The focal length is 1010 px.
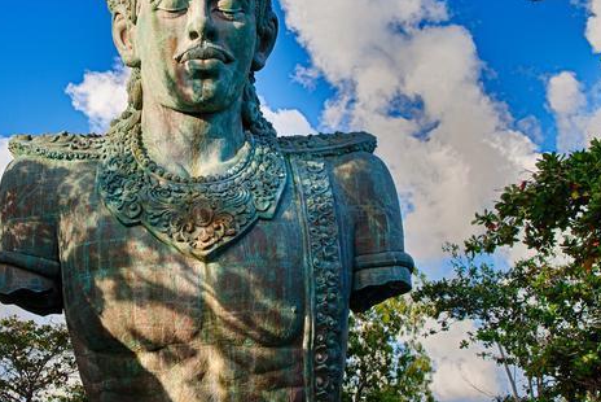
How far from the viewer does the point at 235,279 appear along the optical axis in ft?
27.3

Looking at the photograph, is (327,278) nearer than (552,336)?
Yes

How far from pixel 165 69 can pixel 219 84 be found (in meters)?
0.51

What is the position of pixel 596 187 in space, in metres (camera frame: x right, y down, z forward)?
(3.40, -0.17, 12.23)

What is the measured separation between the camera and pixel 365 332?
24480mm

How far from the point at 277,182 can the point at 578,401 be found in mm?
11519

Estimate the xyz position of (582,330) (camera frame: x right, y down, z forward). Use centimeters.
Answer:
(532, 244, 2018)

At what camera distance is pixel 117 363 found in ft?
27.5

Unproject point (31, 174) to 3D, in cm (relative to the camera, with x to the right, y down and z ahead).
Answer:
(-239, -23, 880)

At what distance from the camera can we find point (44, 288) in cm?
851

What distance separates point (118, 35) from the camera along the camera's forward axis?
9521 millimetres

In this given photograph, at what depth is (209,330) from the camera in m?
8.29

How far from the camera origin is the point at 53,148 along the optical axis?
9032 mm

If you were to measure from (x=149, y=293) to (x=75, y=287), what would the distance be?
0.68m

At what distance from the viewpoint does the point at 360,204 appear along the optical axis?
909 centimetres

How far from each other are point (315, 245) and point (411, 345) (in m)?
17.1

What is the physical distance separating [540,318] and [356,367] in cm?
617

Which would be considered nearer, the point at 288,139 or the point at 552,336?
the point at 288,139

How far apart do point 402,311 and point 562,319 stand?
15.5ft

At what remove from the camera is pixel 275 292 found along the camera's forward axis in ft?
27.4
